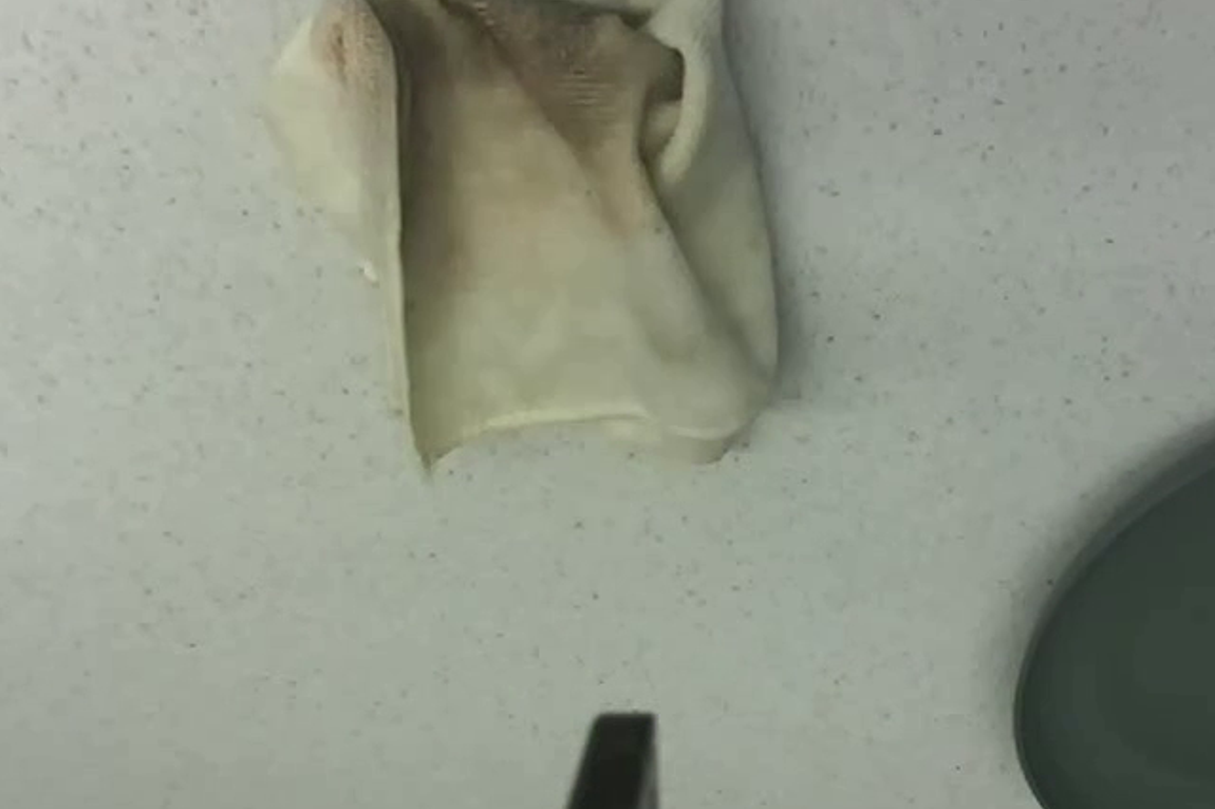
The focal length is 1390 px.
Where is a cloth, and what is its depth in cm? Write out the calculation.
Position in the image: (564, 253)
Edge pixels: (294, 181), (759, 174)
Size in pixels = √((759 − 294)² + (181 − 174)²) = 465 px
Actual size ≈ 14.2 cm
Distance from the camera = focal length × actual size / size in pixels = 1390 × 14.2 / 465 = 42.4 cm
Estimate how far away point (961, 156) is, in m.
0.427
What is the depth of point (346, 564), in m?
0.519
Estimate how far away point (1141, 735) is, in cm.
57.8
